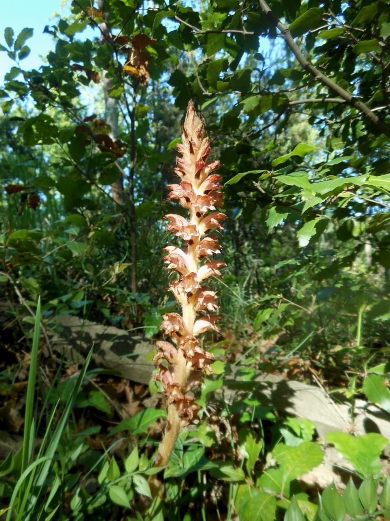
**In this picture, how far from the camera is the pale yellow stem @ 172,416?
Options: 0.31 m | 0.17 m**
0.31 m

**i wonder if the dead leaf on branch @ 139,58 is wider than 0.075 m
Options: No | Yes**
No

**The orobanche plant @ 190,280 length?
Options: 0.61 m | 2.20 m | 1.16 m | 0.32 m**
0.32 m

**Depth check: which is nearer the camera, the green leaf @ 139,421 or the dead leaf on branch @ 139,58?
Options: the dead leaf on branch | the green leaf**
the green leaf

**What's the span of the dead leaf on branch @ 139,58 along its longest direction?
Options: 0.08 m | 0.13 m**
0.08 m

